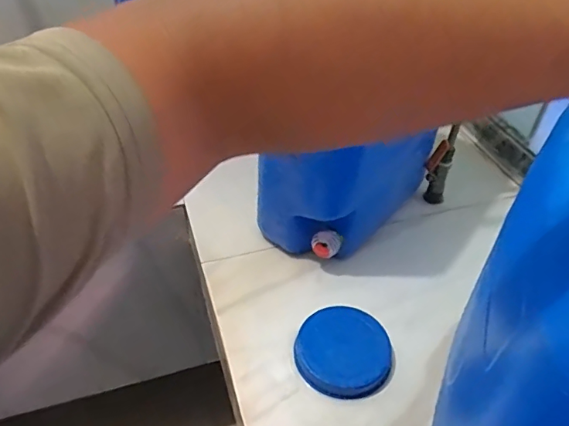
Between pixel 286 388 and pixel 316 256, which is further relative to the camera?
pixel 316 256

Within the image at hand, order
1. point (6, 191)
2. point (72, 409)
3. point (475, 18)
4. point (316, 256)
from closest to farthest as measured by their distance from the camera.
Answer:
point (6, 191) < point (475, 18) < point (316, 256) < point (72, 409)

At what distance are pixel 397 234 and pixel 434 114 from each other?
0.576 metres

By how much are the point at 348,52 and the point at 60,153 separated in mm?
123

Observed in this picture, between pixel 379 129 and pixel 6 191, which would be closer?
pixel 6 191

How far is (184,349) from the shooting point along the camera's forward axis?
1098 mm

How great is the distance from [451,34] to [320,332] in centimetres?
49.8

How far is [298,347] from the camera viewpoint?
0.623 meters

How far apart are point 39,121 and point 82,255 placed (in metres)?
0.056

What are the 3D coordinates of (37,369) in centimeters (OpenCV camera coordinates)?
(-52.1, 33.0, 101.7)

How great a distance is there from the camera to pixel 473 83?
0.696 feet

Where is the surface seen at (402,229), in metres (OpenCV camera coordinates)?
(0.196, 0.028, 0.802)

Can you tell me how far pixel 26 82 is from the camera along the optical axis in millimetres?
181

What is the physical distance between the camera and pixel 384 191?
0.690m

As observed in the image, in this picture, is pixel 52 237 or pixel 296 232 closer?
pixel 52 237

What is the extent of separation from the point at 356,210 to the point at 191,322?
0.558 meters

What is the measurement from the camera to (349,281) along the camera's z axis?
72.3 cm

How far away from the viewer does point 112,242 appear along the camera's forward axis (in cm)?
20.9

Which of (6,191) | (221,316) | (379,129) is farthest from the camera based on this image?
(221,316)

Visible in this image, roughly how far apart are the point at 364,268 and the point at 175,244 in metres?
0.363

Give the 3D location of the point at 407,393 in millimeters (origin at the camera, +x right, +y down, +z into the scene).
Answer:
(151, 224, 596)

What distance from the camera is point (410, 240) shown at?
2.575 feet

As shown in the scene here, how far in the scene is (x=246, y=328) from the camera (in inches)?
25.64
